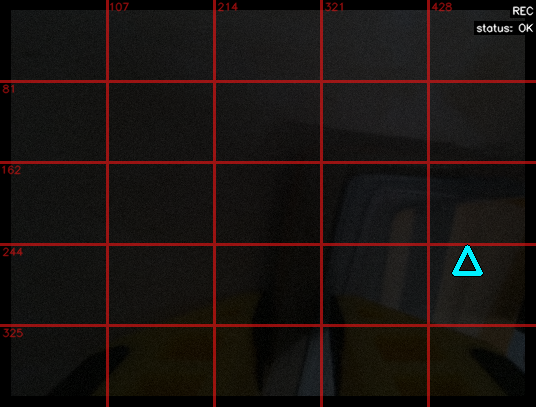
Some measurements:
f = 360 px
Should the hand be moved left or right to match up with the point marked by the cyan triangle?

right

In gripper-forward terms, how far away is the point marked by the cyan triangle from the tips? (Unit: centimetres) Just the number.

2.1

